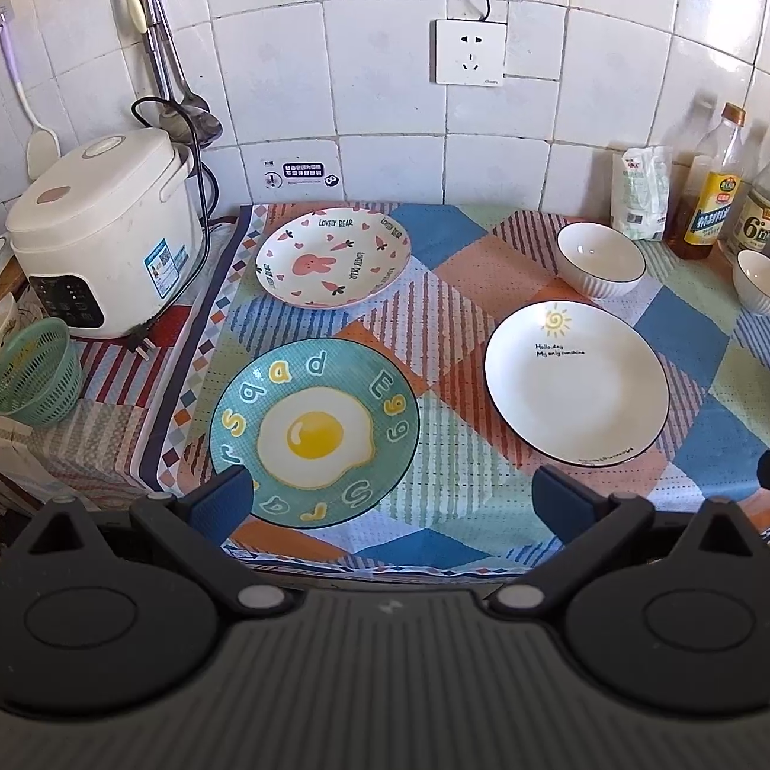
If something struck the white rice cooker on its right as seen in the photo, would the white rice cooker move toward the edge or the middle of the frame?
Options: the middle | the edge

the edge

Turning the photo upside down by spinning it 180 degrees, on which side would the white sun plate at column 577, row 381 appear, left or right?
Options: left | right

left

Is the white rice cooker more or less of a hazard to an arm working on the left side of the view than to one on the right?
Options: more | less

more

